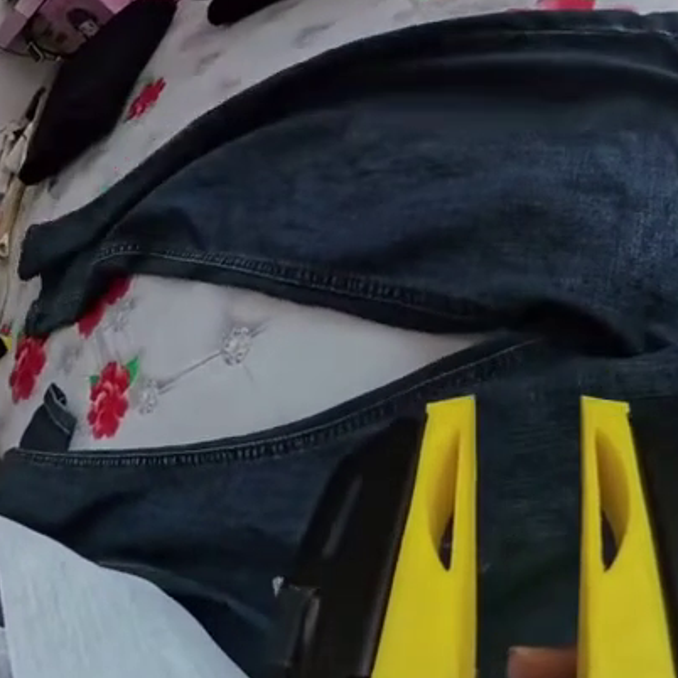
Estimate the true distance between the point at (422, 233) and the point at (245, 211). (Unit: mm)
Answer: The distance is about 172 mm.
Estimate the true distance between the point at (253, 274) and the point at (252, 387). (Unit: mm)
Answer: The distance is about 90 mm.
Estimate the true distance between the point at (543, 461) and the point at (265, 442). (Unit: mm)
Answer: The distance is about 196 mm.
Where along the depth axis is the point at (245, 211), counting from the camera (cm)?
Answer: Depth: 40.2 cm.
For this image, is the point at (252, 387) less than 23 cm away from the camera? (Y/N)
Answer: N
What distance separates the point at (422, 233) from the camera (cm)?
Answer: Around 29.9 cm.
